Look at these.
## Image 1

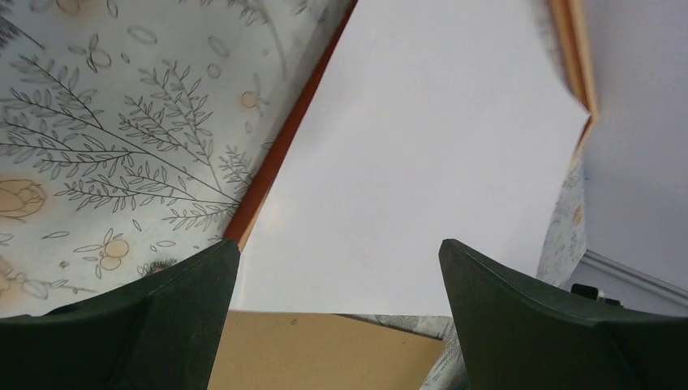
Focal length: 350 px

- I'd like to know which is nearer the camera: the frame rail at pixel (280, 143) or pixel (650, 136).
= frame rail at pixel (280, 143)
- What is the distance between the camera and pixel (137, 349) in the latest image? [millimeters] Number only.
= 75
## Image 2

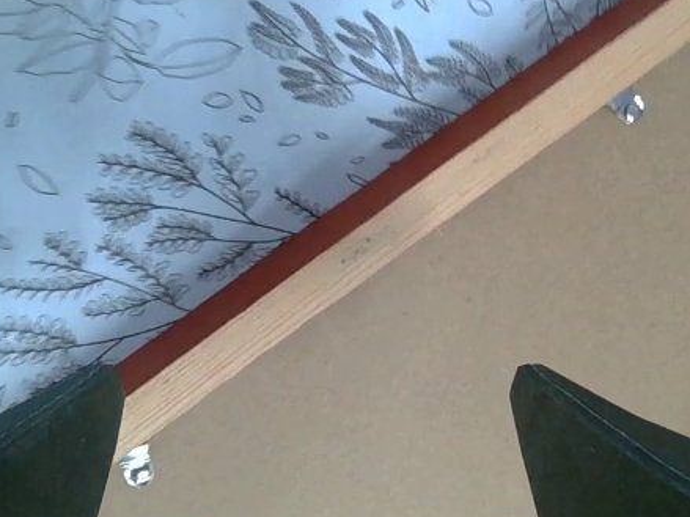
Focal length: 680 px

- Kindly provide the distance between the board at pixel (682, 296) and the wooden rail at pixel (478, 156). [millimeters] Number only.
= 119
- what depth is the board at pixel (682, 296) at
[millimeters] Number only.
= 249
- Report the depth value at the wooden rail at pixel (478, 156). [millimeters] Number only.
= 182
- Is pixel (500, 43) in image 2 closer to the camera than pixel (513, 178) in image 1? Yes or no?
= yes
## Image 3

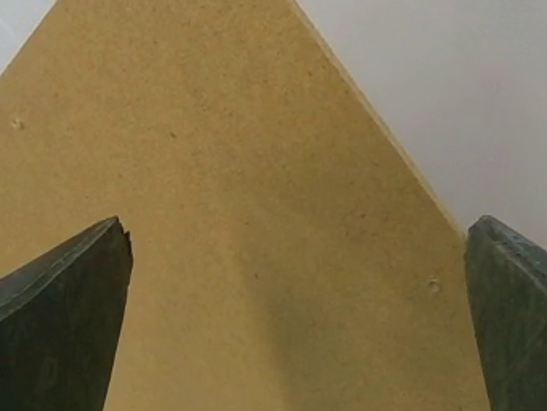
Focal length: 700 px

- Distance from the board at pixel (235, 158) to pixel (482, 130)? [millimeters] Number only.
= 278
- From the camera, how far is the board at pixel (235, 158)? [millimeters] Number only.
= 176
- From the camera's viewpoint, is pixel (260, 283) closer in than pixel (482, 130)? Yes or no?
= yes
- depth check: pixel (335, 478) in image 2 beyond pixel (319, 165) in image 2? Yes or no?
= yes
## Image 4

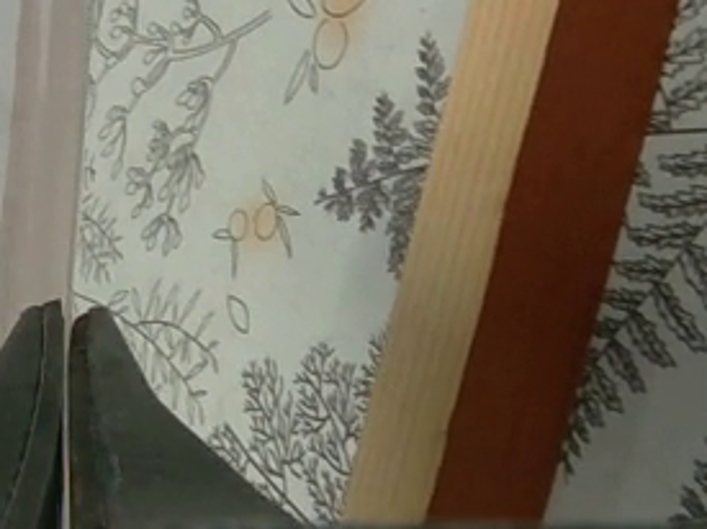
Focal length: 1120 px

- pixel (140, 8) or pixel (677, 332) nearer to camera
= pixel (677, 332)
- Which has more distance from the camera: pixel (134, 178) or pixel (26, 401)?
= pixel (134, 178)
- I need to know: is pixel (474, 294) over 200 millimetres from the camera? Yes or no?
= no
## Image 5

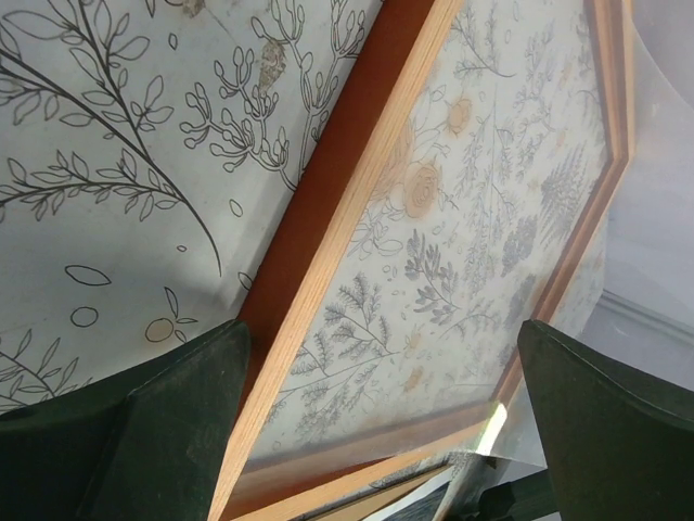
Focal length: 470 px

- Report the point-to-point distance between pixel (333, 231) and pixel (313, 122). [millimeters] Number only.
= 36
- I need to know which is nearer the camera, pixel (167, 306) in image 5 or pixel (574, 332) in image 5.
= pixel (167, 306) in image 5
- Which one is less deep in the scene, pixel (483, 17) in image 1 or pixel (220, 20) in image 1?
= pixel (220, 20) in image 1
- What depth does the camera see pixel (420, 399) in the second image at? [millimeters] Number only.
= 218
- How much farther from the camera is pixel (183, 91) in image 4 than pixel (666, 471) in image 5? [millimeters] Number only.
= 166
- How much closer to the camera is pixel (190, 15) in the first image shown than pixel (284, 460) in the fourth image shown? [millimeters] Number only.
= 37
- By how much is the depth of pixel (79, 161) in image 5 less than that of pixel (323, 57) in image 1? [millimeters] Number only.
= 93
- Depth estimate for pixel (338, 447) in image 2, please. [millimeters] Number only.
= 215
